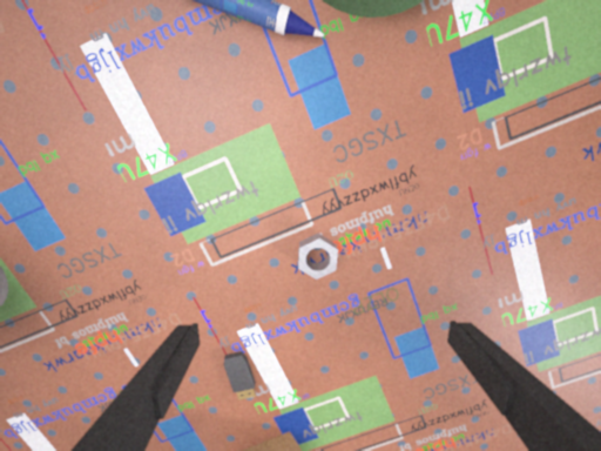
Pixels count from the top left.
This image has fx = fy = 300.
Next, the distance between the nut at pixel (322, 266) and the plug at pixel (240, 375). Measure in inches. approx. 4.4 inches
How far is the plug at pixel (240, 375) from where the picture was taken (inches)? approx. 9.1 inches
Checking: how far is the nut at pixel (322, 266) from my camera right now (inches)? approx. 8.2 inches
